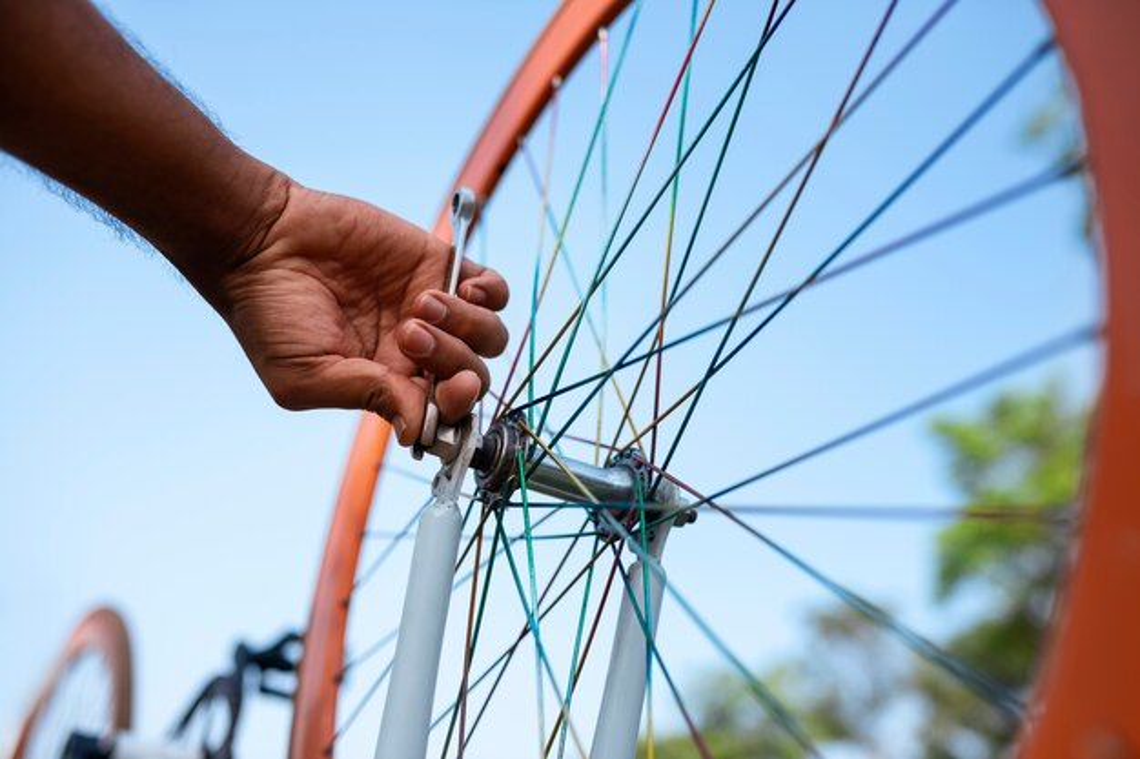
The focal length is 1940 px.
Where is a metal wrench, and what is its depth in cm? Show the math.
Location: (452, 284)
Opposite edges: (417, 457), (467, 188)
Apparent span = sqrt((467 - 417)^2 + (457 - 188)^2) = 274 px
Real span ≈ 12.3 cm
Distance = focal length * real span / apparent span = 1940 * 12.3 / 274 = 87.1 cm
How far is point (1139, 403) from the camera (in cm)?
55.7
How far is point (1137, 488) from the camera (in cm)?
55.3
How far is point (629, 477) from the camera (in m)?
0.837
